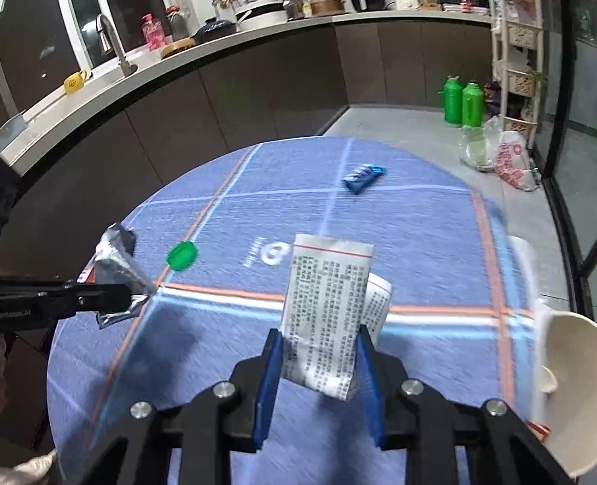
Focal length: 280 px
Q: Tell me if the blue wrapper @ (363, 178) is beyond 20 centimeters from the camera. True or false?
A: True
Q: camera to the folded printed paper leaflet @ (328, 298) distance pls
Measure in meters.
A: Around 0.112 meters.
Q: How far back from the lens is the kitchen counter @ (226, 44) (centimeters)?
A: It's about 93.5 centimeters away.
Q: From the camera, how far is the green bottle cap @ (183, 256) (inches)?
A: Roughly 11.5 inches.
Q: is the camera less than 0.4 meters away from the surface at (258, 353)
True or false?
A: True
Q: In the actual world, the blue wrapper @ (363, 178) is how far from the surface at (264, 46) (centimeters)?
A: About 125.5 centimeters.
